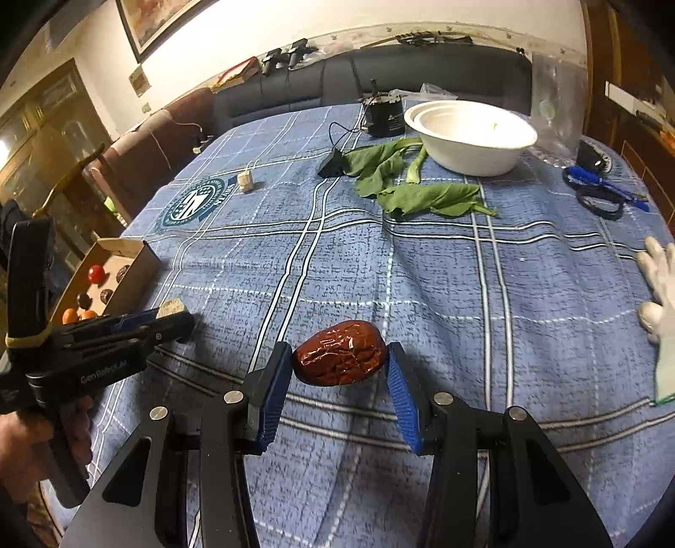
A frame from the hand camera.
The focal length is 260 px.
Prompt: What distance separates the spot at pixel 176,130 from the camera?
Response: Approximately 1168 mm

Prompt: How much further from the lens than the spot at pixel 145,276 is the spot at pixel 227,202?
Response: Approximately 64 mm

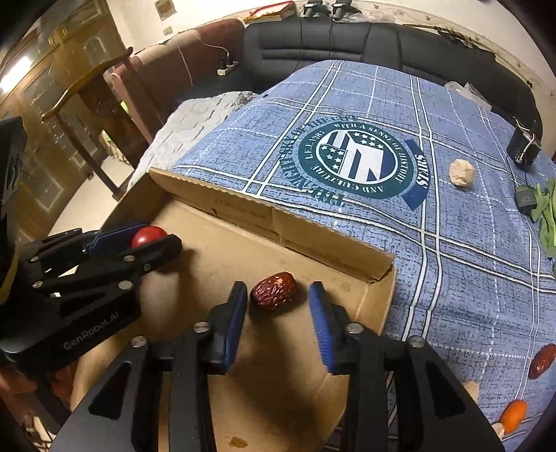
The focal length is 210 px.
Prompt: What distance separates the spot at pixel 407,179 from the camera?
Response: Approximately 164 mm

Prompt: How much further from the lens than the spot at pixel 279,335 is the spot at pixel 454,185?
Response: Approximately 35 mm

